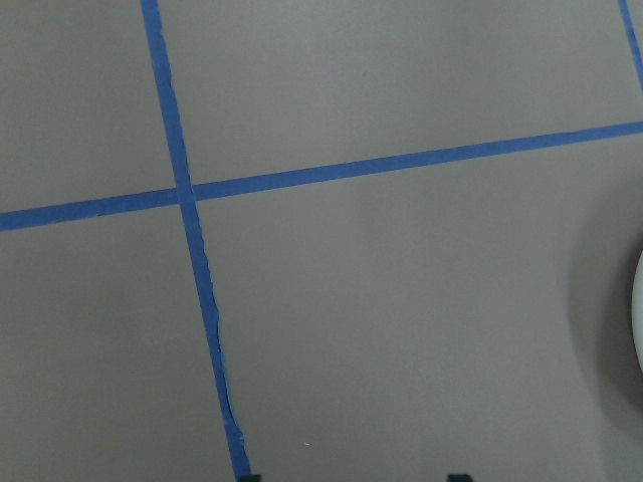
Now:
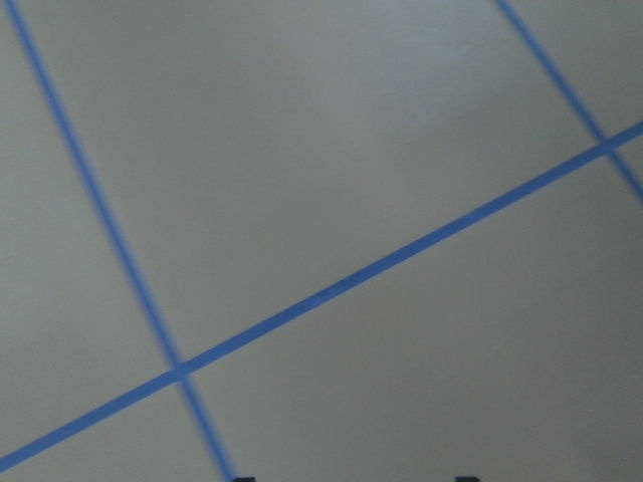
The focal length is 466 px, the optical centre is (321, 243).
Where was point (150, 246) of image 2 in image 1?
out of view
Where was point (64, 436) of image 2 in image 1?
out of view
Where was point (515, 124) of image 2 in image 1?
[57, 119]
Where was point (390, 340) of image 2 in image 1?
out of view
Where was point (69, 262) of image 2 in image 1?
out of view
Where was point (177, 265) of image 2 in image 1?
out of view
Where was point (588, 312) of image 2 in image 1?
[33, 417]
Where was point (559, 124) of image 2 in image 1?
[120, 141]
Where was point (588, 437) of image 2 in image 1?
out of view
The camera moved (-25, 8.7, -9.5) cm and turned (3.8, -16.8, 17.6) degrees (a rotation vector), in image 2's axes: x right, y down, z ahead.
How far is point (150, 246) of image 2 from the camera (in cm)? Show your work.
Same point in image 1: out of view, so can't triangulate
Depth ~ 39.9 cm
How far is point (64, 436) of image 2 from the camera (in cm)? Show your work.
Same point in image 1: out of view, so can't triangulate
Depth ~ 37.1 cm
